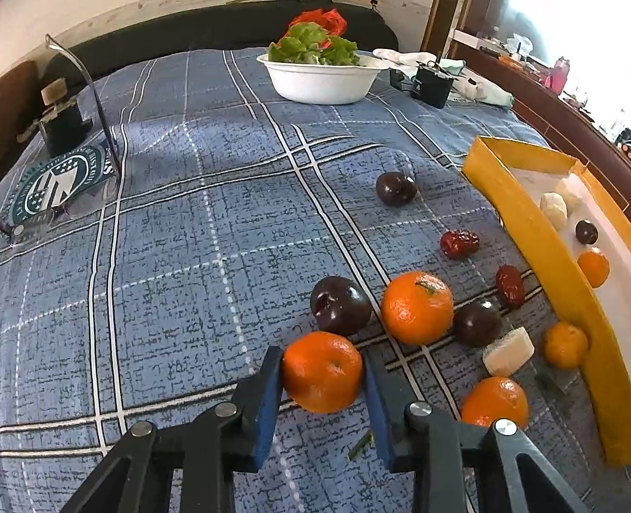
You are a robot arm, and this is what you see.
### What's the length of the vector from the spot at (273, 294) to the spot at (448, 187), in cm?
16.4 cm

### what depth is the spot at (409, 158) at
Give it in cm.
21.1 cm

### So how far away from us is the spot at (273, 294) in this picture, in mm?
149 mm

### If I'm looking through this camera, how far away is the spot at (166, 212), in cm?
17.8 cm

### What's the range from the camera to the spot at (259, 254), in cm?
16.3 cm

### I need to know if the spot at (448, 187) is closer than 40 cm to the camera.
yes

